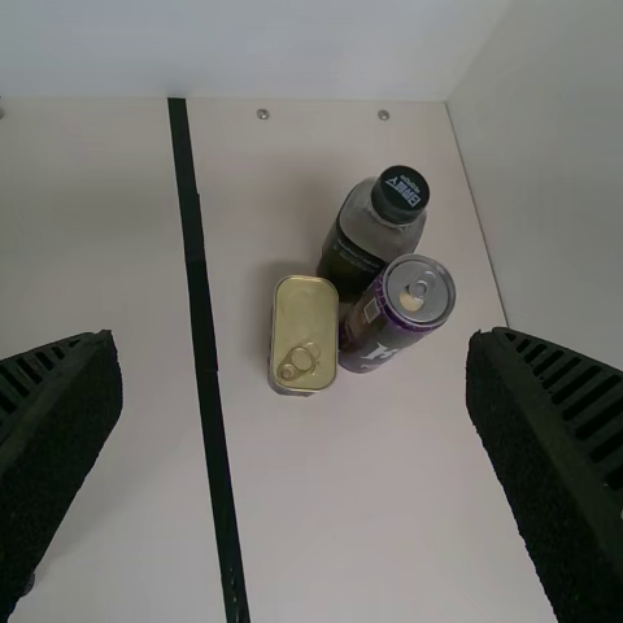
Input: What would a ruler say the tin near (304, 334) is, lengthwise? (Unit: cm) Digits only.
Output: 10.3
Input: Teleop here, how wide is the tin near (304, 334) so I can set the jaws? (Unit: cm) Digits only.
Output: 5.7
